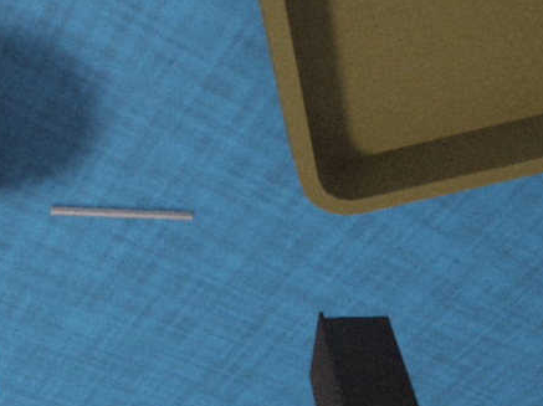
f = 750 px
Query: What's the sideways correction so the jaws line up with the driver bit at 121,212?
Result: left: 1.6 centimeters
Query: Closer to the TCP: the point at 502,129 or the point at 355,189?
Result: the point at 355,189
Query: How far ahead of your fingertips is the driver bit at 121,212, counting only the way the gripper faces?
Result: 18.5 centimeters
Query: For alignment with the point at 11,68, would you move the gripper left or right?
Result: left
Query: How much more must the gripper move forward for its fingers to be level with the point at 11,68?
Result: 19.0 centimeters
